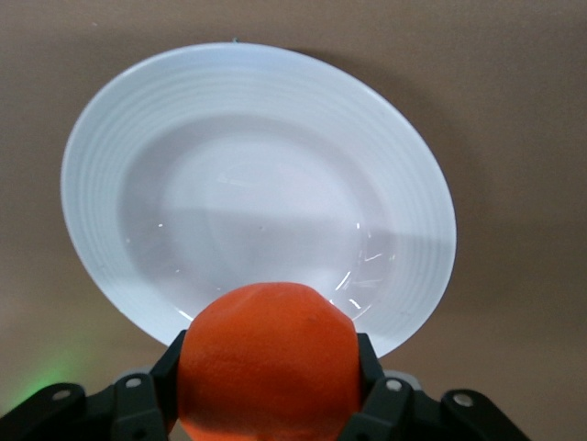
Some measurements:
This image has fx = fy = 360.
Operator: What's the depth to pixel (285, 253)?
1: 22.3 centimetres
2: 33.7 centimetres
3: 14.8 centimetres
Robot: 1
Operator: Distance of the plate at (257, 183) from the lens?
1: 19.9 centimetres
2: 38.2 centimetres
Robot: 1
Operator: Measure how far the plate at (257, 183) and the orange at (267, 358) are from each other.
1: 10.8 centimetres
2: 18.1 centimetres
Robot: 1
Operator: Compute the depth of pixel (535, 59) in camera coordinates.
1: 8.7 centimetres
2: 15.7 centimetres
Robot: 2
